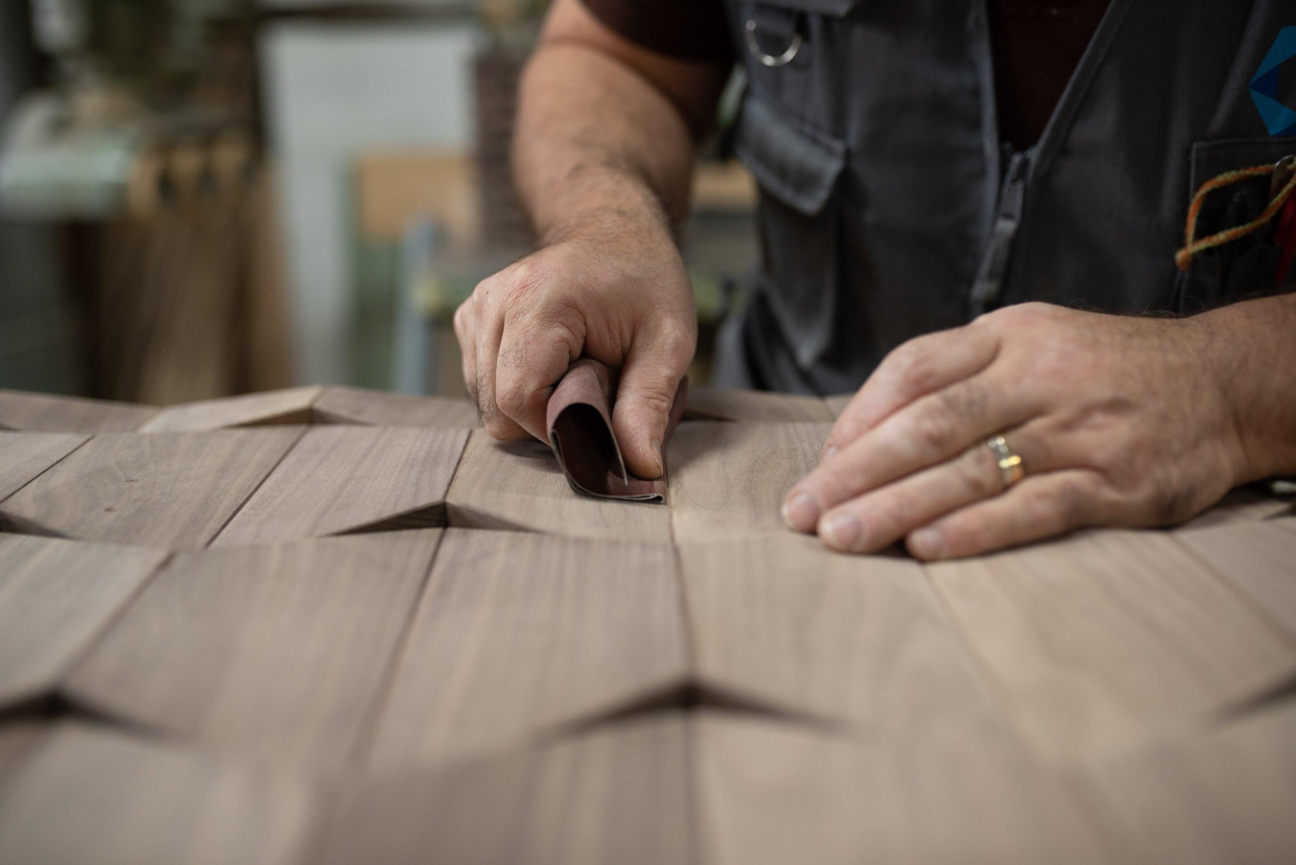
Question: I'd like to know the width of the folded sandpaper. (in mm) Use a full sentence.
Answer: Measured across, the folded sandpaper comes to 56 mm.

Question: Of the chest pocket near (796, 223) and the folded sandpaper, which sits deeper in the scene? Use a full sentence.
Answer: Comparing how far the chest pocket near (796, 223) and the folded sandpaper are from the camera, the farther is the chest pocket.

